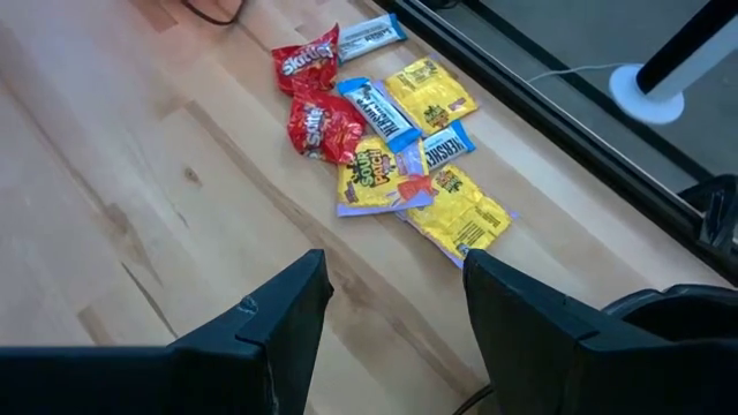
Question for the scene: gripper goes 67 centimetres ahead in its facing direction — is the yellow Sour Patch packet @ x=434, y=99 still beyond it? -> No.
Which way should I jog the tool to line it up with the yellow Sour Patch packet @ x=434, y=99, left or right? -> Right.
